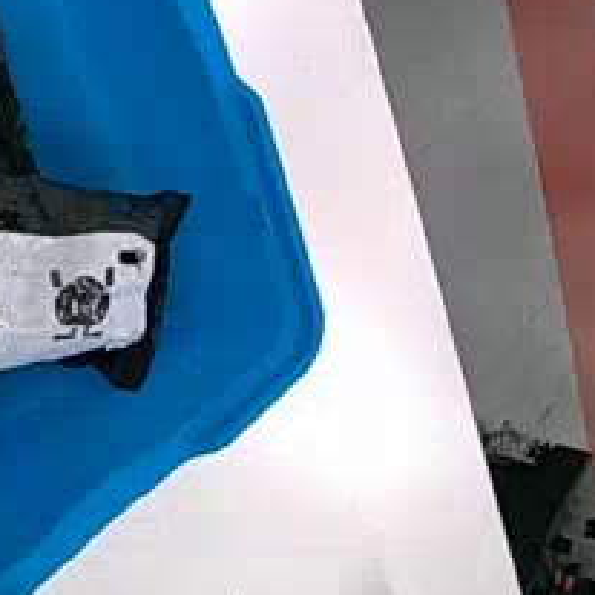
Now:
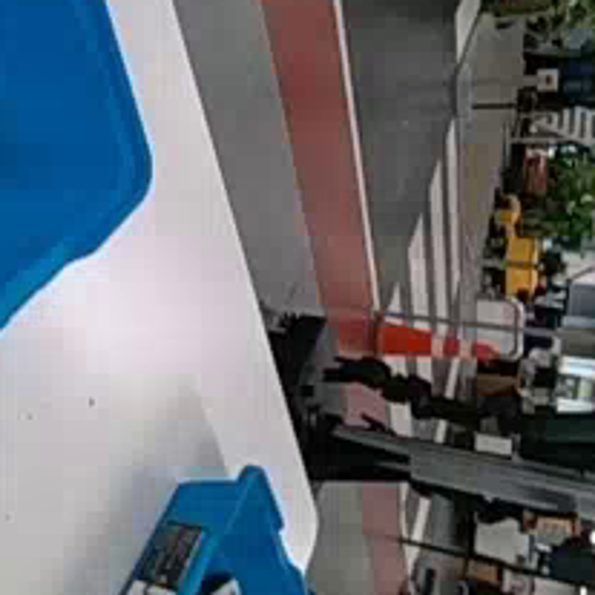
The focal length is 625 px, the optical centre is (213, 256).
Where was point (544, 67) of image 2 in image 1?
out of view
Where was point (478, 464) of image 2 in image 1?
out of view
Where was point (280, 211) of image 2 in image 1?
[536, 315]
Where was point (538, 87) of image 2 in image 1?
out of view
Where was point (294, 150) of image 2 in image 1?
[558, 246]
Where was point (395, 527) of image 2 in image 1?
out of view
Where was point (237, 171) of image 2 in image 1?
[484, 267]
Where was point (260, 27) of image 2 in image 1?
[520, 109]
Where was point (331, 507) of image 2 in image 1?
out of view
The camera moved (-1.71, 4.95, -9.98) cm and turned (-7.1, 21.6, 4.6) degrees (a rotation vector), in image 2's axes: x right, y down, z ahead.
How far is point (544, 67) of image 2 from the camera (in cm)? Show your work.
Match in image 1: out of view, so can't triangulate
Estimated depth ≈ 925.2 cm
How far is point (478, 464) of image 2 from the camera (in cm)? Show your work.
Match in image 1: out of view, so can't triangulate
Estimated depth ≈ 188.8 cm
